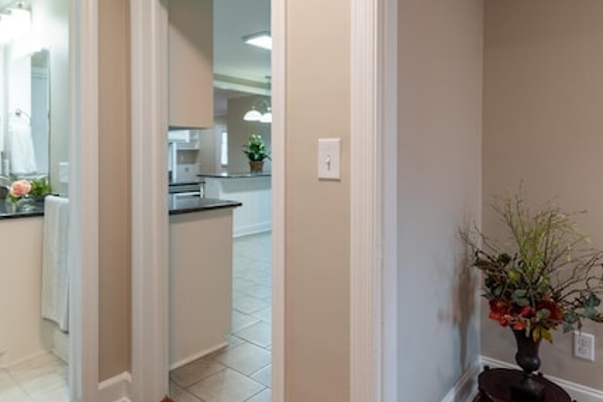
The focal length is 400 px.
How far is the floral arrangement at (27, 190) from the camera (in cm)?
273.4
